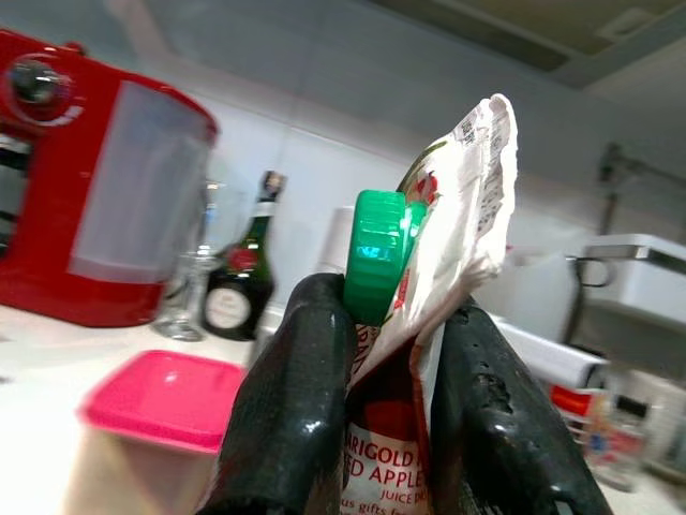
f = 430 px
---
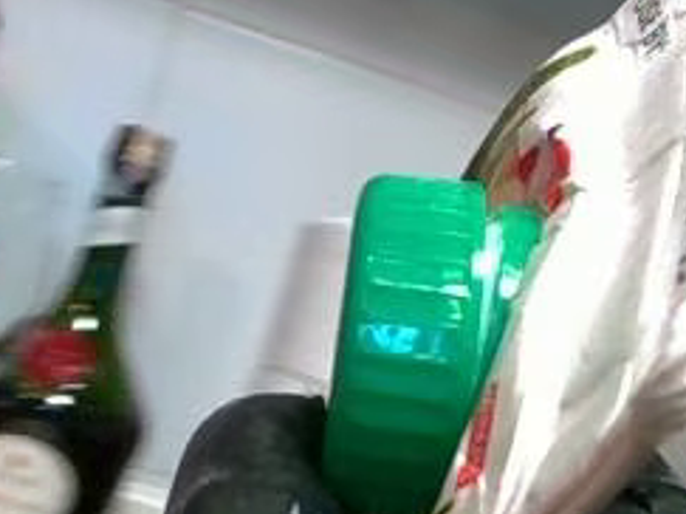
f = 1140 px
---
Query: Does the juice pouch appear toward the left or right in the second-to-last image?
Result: Right
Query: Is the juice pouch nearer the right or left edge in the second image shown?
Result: Right
